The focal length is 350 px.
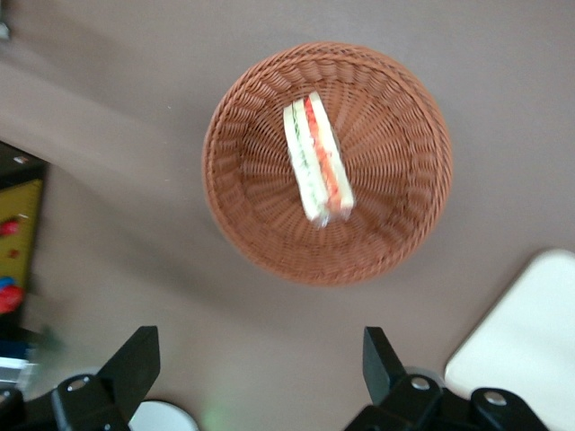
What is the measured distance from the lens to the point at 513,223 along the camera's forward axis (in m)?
0.47

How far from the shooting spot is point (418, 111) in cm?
38.6

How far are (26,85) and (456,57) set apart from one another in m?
0.55

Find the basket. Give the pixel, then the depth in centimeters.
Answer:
(243,225), 46.9 centimeters

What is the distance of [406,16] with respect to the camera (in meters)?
0.39

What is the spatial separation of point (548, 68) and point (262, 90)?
12.97 inches

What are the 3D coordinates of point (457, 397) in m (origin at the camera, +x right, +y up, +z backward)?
(0.052, -0.055, -0.107)

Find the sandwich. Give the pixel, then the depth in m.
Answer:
(319, 160), 0.366 m

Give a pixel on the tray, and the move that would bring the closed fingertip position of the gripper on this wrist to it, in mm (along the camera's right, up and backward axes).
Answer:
(521, 350), offset (367, -147, -366)

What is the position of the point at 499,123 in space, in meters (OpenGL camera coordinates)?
(0.257, 0.119, -0.424)

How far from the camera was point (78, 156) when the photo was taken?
19.40 inches

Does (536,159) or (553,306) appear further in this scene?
(553,306)

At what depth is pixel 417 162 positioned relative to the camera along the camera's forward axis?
429 mm

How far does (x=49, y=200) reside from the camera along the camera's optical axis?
52.2 centimetres

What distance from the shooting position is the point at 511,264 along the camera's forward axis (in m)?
0.49

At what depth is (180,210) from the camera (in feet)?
1.66

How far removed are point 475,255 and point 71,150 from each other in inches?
23.21

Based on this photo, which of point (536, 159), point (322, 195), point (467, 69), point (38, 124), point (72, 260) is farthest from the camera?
point (72, 260)

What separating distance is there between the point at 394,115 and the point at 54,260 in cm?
56.0

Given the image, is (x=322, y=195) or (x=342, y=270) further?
(x=342, y=270)
